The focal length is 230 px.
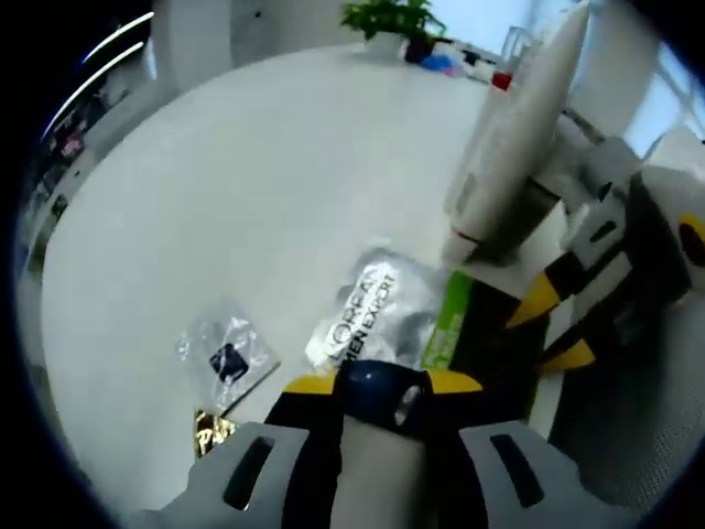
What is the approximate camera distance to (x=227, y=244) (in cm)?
15.9

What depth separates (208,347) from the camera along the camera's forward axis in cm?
11.9

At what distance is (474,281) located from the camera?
15.7 centimetres

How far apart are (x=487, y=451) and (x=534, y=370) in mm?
113

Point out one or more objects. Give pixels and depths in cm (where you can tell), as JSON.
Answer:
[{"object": "dark blue round cap", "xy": [383, 397], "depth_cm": 11.3}, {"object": "silver sachet", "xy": [369, 312], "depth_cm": 14.3}, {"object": "small clear packet", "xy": [225, 358]}, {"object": "pale tube", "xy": [514, 142], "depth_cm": 7.8}, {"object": "white worktop", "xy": [252, 176], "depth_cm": 20.0}]

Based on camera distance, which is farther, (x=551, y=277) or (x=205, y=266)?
(x=205, y=266)

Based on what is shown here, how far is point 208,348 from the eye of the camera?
0.390 ft

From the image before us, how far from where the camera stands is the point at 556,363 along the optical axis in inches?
4.26

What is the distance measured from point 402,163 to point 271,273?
0.170m

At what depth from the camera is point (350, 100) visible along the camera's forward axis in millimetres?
316

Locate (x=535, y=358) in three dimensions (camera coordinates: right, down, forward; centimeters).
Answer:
(11.6, 6.3, 13.1)

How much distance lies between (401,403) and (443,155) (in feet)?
0.840

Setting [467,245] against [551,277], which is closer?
[551,277]

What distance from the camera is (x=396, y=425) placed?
108mm

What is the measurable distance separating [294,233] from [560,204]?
33.2 centimetres

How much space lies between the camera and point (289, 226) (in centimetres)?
17.2

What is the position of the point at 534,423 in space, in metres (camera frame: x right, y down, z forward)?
(0.114, 0.109, 0.111)

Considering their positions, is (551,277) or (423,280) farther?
(423,280)
